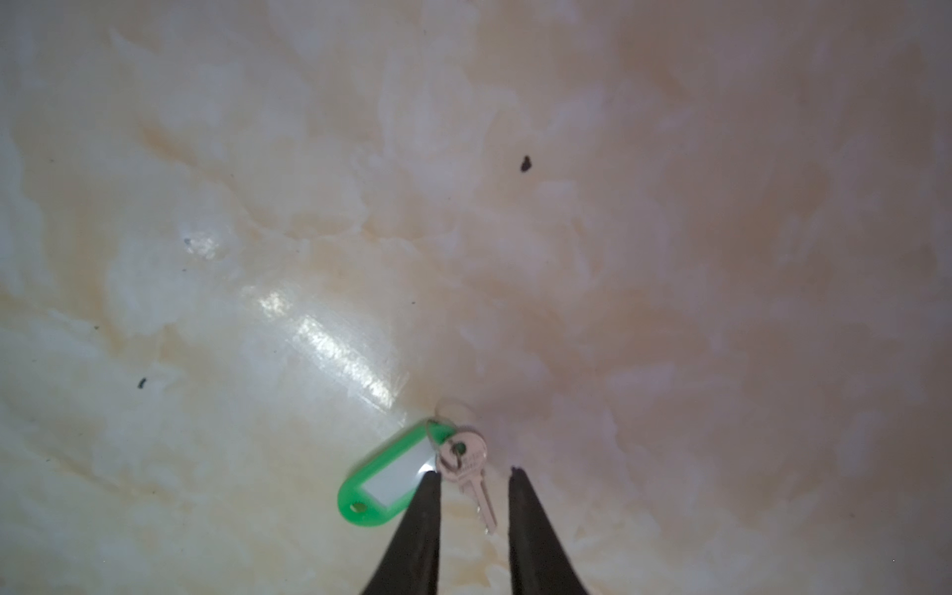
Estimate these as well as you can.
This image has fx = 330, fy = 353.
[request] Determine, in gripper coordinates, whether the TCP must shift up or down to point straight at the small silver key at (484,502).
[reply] Down.
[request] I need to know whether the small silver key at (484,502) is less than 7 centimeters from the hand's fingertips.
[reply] Yes.
